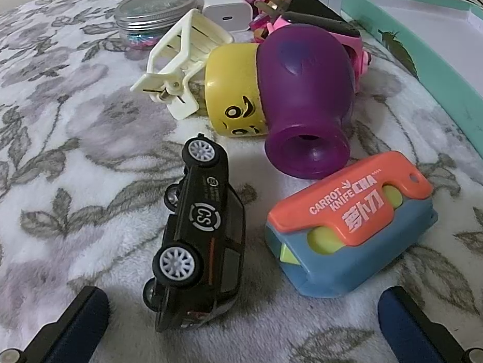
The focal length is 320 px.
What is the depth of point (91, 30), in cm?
26.4
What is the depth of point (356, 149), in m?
0.16
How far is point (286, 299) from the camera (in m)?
0.11
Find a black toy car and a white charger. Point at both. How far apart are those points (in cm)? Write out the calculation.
Black toy car: pixel (198, 262), depth ≈ 8.7 cm
White charger: pixel (223, 7), depth ≈ 22.1 cm
Offset in the image plane ≈ 17.1 cm
Depth offset = 22.1 − 8.7 = 13.4 cm
Total distance = √(offset in the image plane² + depth offset²) = √(17.1² + 13.4²) = 21.7 cm
